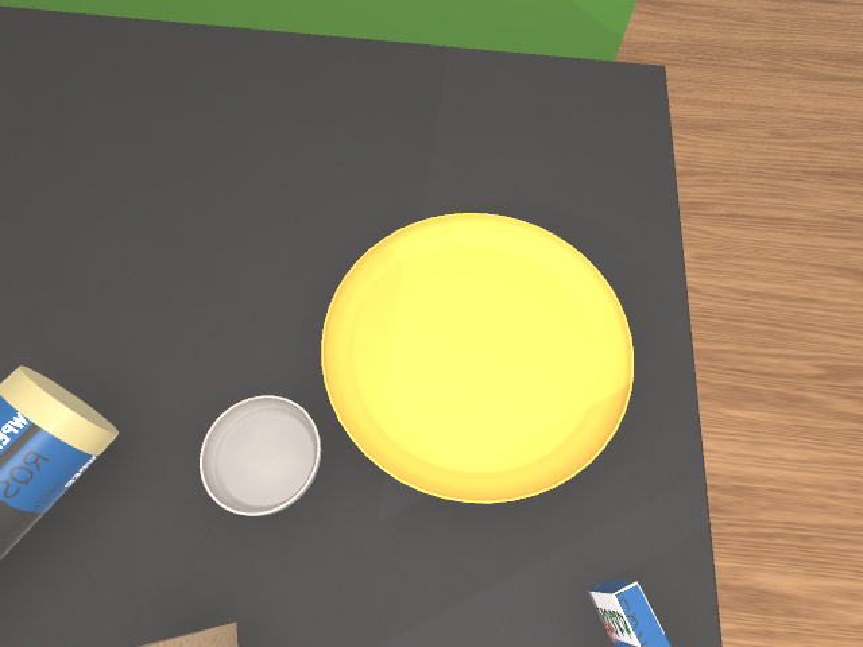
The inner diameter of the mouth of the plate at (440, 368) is 20.2 centimetres.
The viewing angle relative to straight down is 25 deg.
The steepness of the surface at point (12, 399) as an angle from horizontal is 5 deg.
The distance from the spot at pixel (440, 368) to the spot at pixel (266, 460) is 12.4 centimetres.
